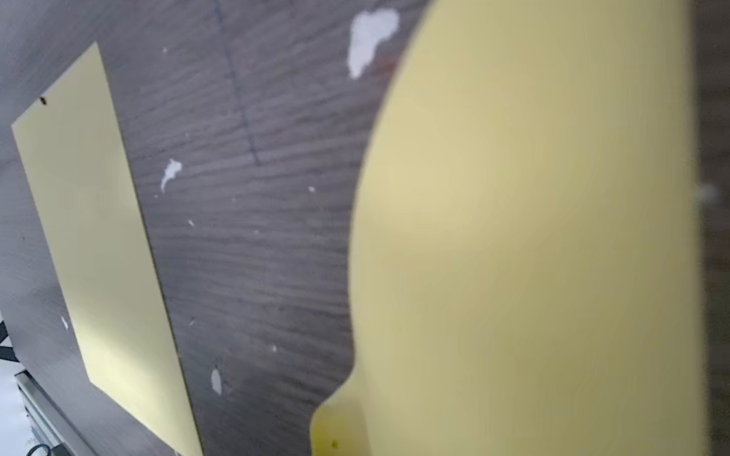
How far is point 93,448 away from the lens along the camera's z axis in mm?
304

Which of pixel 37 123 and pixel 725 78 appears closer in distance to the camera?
pixel 725 78

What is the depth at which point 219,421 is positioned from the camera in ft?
0.453

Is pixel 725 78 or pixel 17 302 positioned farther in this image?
pixel 17 302

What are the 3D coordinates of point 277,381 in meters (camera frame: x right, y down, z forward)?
(-0.023, 0.037, 0.108)

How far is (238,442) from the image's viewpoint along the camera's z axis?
0.132 meters

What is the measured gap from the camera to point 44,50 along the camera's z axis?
6.35 inches

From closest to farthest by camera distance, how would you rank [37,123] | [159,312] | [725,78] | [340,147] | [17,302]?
[725,78] < [340,147] < [159,312] < [37,123] < [17,302]

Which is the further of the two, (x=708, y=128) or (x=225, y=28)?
(x=225, y=28)

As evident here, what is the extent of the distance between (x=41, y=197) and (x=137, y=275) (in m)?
0.113

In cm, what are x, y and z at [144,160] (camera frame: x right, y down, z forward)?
(-6.7, -1.9, 12.7)

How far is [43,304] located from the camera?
0.291 metres

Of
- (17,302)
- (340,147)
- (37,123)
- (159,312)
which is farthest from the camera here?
(17,302)

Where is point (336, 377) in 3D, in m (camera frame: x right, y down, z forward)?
(-0.007, 0.030, 0.092)

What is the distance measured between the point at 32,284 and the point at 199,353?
251mm

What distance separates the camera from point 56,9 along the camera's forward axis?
0.144 metres

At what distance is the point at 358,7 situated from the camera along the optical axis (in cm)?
6.7

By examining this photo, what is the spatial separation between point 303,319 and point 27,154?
21.2 cm

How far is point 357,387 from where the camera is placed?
86 mm

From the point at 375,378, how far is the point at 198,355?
0.259ft

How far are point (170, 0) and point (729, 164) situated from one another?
105 millimetres

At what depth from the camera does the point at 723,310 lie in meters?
0.047

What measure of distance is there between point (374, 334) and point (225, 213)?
0.162 ft
